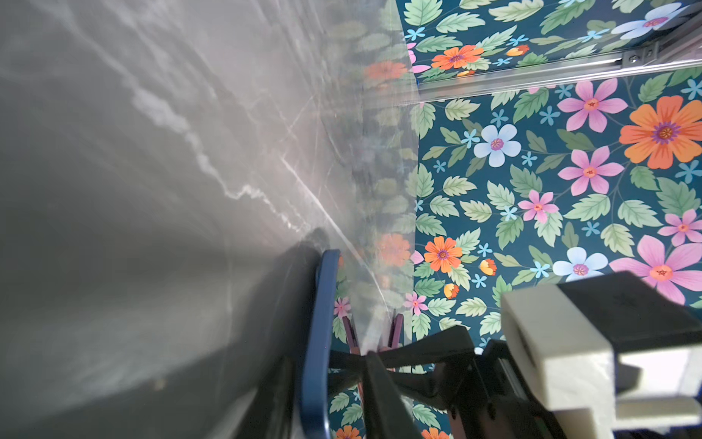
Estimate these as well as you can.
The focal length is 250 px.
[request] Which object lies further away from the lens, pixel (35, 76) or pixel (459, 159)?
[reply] pixel (459, 159)
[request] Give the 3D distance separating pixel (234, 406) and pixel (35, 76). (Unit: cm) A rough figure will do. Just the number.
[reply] 8
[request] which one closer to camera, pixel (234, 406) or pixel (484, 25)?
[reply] pixel (234, 406)
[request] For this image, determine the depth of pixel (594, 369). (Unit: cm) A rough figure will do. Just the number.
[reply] 9
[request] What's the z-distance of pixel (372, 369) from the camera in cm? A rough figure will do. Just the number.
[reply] 8
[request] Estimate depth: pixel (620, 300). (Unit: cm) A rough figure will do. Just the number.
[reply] 10
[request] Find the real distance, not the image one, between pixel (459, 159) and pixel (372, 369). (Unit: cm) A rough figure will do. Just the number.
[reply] 63
